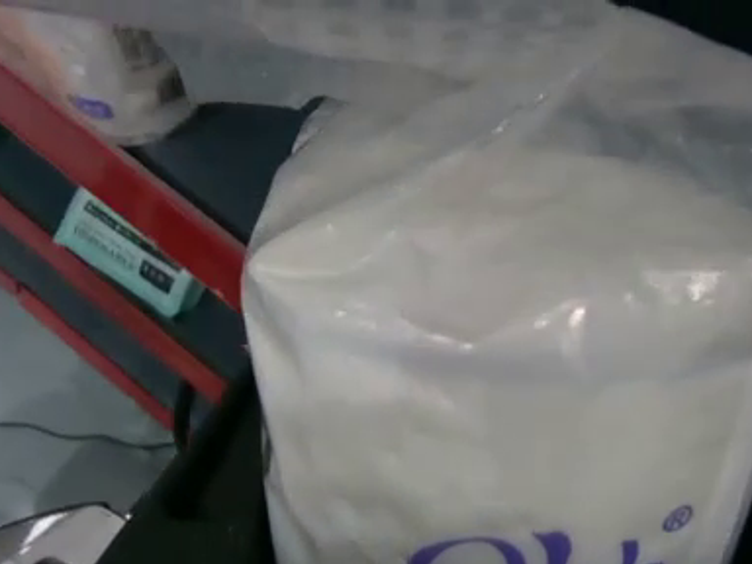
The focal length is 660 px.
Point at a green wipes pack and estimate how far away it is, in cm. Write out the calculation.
Position in the image: (98, 235)
Edges: (65, 212), (194, 300)
Apparent size = sqrt((194 - 65)^2 + (300 - 212)^2) = 156 px
True size: about 17.5 cm
Depth = focal length * true size / apparent size = 660 * 17.5 / 156 = 74.0 cm
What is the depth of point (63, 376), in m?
1.235
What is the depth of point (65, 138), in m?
0.387
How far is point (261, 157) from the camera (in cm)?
36.1
